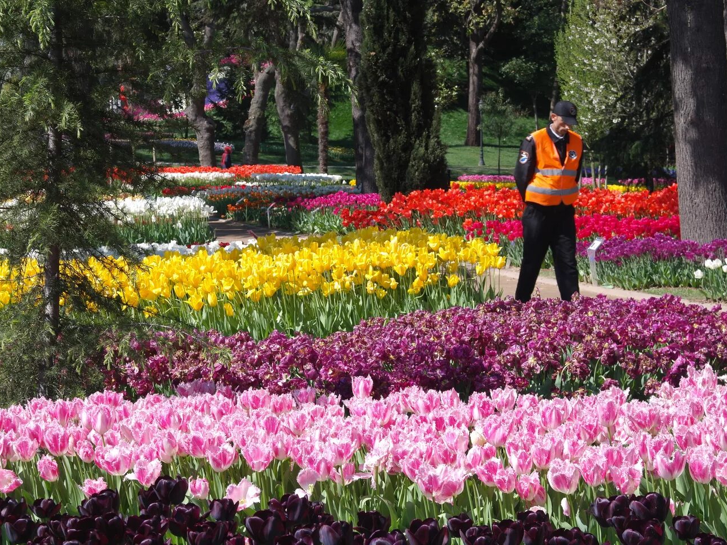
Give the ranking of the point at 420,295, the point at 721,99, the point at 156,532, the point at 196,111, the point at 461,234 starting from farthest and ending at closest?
the point at 196,111 → the point at 461,234 → the point at 721,99 → the point at 420,295 → the point at 156,532

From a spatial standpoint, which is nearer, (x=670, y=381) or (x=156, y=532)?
(x=156, y=532)

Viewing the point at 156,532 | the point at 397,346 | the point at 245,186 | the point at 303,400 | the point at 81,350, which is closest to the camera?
the point at 156,532

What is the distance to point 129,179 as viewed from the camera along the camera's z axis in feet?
13.6

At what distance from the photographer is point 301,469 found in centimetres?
252

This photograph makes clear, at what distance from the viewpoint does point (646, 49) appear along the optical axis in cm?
1601

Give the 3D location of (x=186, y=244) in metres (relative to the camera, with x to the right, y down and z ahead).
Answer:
(-2.44, -0.39, 12.43)

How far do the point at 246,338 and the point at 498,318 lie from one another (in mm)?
1544

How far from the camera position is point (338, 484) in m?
2.38

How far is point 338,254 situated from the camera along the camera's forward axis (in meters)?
6.39

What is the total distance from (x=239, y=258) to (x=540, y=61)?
4668cm

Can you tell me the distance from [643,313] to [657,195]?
752cm

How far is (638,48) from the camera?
50.5ft

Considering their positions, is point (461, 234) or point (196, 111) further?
point (196, 111)

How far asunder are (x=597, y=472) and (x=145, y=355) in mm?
3095

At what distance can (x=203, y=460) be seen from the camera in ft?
8.71

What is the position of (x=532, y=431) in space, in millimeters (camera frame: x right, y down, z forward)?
(498, 469, 2661)

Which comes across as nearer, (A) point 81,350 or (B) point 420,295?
(A) point 81,350

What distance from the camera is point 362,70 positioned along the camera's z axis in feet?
50.8

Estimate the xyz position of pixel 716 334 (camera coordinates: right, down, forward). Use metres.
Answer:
(1.98, 0.35, 5.07)

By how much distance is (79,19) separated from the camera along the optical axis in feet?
13.3

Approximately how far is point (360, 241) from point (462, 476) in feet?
16.1

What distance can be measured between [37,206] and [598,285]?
6.19 meters
